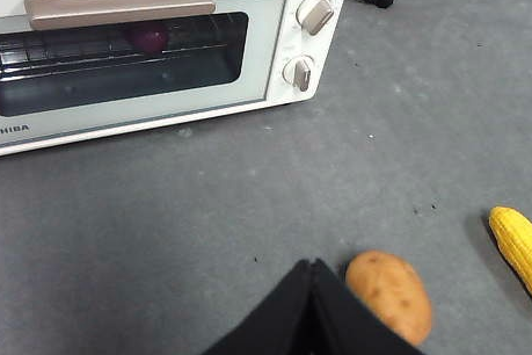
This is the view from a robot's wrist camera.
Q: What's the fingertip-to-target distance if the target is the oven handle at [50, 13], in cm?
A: Around 33.5 centimeters.
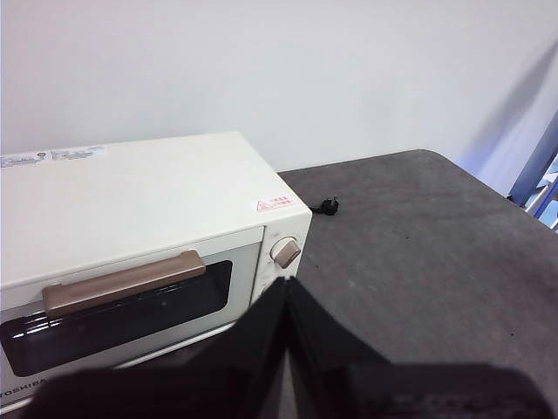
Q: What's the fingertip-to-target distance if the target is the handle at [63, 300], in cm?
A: Around 27.8 centimeters.
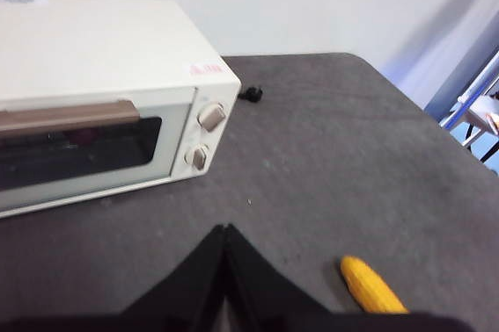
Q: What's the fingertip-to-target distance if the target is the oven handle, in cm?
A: Around 30.6 centimeters.
